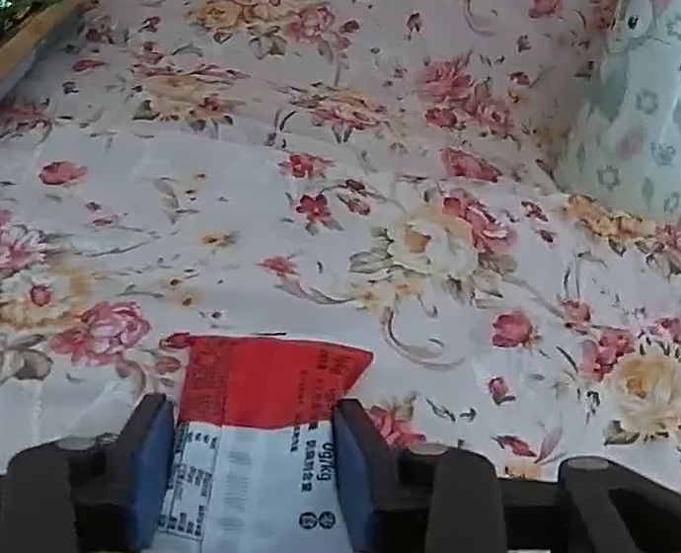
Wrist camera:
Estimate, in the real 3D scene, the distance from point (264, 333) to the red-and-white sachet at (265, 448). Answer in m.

0.069 m

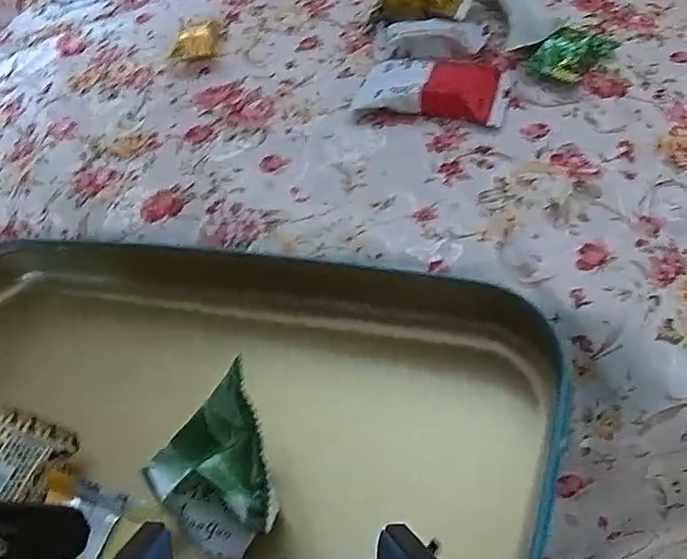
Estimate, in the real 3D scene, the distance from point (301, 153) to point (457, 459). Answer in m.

0.173 m

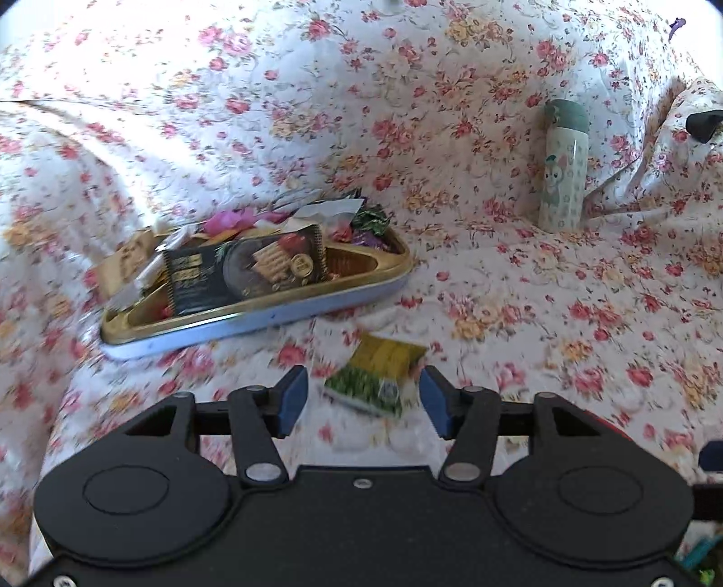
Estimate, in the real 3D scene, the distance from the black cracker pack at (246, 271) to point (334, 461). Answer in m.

0.161 m

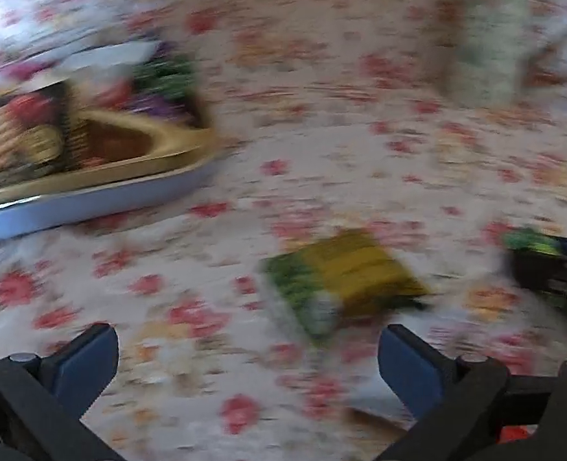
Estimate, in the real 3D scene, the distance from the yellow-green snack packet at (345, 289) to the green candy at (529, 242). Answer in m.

0.113 m

